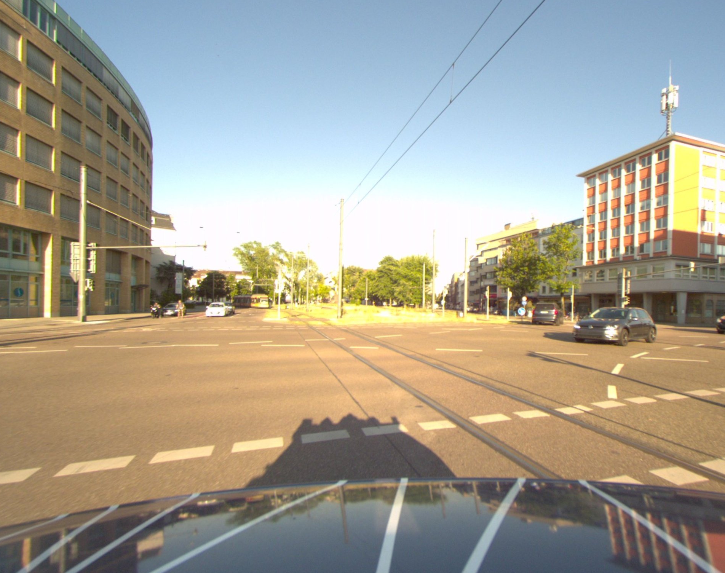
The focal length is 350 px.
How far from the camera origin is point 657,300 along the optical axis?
44370 millimetres

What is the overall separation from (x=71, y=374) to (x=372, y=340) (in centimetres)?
965

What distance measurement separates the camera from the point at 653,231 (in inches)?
1568

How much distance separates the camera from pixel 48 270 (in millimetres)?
31566

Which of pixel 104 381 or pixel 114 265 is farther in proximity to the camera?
pixel 114 265

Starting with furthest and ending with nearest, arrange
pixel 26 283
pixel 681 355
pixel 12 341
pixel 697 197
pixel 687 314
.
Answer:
pixel 687 314, pixel 697 197, pixel 26 283, pixel 12 341, pixel 681 355

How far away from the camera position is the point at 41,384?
7.77 metres

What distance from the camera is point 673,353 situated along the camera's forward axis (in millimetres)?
10645

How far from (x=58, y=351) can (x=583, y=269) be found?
190ft

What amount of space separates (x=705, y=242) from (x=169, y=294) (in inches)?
3683

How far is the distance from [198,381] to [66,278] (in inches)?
1350

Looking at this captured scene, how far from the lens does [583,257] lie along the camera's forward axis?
58.0m

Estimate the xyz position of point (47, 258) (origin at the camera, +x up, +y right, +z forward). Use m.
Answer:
(2.11, -24.90, 31.60)

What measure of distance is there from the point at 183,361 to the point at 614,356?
12.8 metres

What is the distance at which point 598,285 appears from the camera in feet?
155

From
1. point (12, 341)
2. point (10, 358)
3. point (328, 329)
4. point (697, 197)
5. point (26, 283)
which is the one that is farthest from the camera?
point (697, 197)

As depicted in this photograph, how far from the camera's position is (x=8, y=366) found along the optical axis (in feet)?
32.2

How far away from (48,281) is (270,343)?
27859 millimetres

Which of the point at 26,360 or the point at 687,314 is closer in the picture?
the point at 26,360

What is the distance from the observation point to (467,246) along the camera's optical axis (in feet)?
96.5

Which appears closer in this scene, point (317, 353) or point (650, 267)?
point (317, 353)

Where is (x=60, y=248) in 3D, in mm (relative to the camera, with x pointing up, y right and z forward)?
(2978, -24533, 32375)

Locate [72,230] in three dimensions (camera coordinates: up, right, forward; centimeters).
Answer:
(468, -2448, 3361)
